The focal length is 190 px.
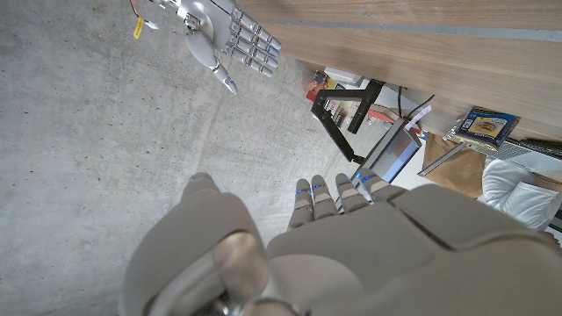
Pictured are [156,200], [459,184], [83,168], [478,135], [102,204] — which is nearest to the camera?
[478,135]

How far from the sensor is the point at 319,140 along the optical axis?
4.836ft

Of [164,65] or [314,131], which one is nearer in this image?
[164,65]

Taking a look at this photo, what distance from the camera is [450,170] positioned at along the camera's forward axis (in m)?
1.348

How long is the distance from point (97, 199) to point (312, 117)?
3.828 feet

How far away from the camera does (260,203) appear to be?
140.3cm

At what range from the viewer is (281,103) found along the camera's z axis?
111.2 cm

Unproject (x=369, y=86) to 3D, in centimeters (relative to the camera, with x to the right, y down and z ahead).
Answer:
(29.0, -24.8, 64.7)

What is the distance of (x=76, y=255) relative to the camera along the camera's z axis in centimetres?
83.7

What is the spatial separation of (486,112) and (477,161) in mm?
1063

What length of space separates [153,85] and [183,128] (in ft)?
0.618

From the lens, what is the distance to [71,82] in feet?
1.984

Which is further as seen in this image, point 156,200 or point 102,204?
point 156,200

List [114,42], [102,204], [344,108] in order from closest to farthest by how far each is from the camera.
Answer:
[114,42]
[102,204]
[344,108]

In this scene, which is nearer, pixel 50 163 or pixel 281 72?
pixel 50 163

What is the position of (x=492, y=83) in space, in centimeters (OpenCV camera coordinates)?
(36.1, -13.2, 33.4)

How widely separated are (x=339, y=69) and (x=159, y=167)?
33.43 inches

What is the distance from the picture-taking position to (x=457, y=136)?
1.833ft

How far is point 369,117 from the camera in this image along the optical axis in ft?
4.605

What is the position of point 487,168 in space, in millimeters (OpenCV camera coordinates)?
(1214, 7, 1148)

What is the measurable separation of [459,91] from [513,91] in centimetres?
9.4

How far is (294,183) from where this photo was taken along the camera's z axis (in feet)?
5.044

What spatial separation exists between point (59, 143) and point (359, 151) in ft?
6.132
